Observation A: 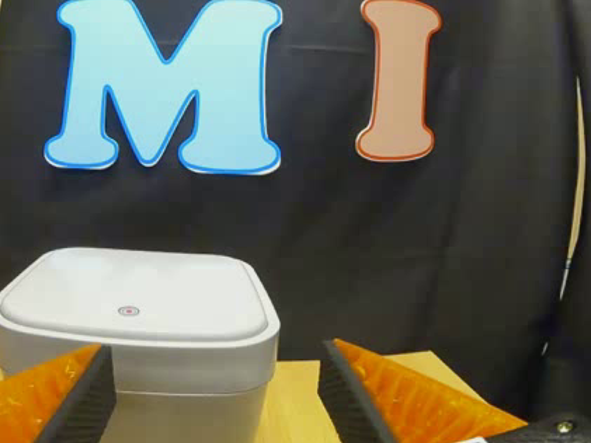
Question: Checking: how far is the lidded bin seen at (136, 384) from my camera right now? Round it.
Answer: About 26 cm.

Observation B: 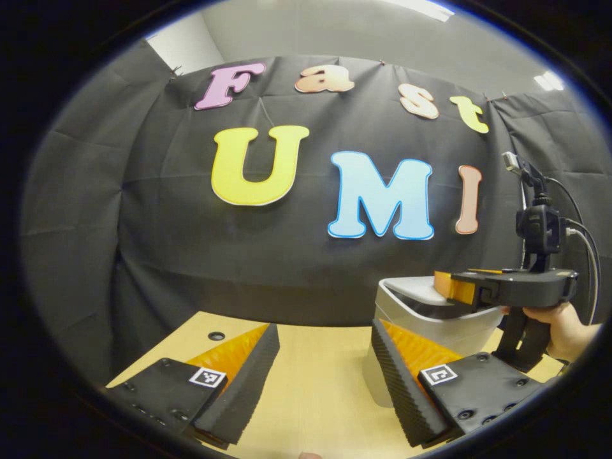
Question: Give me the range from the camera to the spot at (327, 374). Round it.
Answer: About 41 cm.

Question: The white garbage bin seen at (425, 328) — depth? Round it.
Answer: About 20 cm.

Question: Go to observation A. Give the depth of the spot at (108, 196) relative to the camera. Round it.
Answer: About 61 cm.

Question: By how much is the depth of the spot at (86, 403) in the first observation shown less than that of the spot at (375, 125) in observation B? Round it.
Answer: 55 cm.

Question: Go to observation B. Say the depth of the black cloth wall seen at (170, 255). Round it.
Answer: About 70 cm.

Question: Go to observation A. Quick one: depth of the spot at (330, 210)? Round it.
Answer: About 72 cm.

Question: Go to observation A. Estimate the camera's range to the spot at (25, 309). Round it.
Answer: About 25 cm.

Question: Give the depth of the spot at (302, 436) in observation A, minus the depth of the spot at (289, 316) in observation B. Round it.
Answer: -16 cm.

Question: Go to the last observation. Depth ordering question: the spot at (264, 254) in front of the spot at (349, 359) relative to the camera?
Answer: No.

